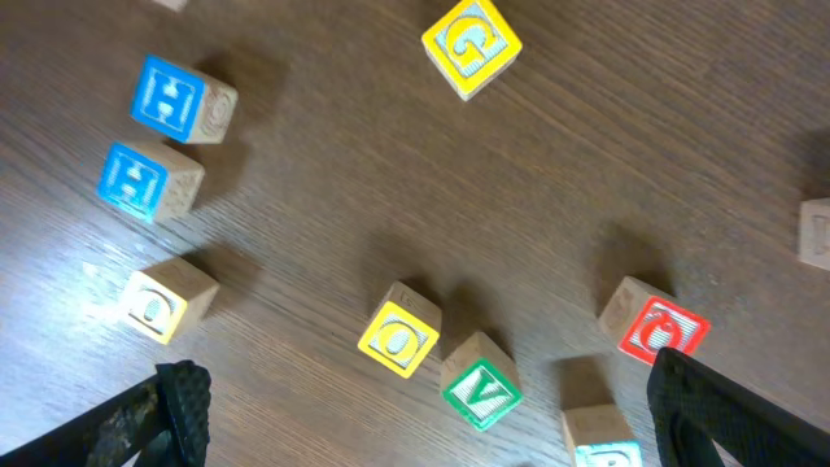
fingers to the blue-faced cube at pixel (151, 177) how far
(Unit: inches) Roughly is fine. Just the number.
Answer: 7
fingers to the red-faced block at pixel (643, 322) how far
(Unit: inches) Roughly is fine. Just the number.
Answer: 5
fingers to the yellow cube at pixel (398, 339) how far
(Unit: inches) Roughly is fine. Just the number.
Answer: 4
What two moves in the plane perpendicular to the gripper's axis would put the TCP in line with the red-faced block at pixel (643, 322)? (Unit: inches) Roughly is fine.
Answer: right by 4; down by 2
